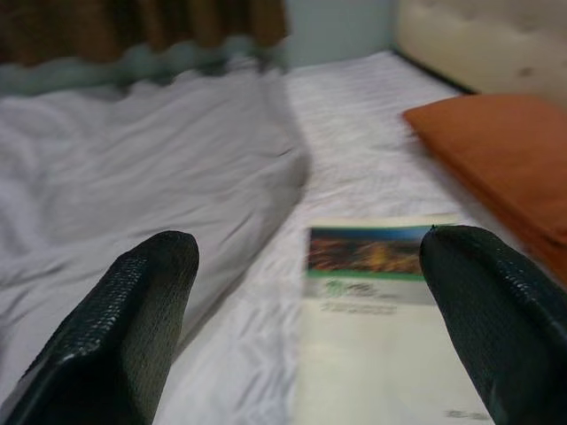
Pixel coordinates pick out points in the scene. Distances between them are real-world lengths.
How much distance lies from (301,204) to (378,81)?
0.53 m

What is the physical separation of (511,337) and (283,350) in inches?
13.31

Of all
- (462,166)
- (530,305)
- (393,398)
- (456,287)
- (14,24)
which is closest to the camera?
(530,305)

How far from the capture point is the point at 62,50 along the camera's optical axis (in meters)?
0.91

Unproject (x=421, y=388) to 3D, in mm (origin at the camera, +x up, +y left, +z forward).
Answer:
(-169, -130, 345)

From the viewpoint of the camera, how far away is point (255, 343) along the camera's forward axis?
0.39m

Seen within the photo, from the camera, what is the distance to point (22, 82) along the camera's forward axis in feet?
3.12

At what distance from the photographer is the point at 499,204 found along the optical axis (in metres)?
0.44

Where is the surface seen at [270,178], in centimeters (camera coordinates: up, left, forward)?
(5.3, 2.4, 55.3)

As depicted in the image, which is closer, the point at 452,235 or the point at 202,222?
the point at 452,235

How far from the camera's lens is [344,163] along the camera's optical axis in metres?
0.65

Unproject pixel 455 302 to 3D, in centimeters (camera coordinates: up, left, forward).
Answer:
(-2.1, -4.0, 8.5)

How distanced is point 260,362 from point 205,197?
27.5 cm

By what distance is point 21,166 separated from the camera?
70.5 cm

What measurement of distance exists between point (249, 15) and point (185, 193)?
0.57 meters

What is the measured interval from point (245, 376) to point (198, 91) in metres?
0.75

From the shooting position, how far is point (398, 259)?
45.7cm

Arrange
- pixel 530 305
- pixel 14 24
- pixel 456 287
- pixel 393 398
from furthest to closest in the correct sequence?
pixel 14 24
pixel 393 398
pixel 456 287
pixel 530 305

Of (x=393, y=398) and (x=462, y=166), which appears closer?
(x=393, y=398)

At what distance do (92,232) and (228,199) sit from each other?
0.21 m

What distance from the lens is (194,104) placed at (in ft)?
2.83

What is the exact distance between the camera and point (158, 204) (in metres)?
0.57

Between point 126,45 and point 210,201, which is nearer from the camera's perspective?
point 210,201
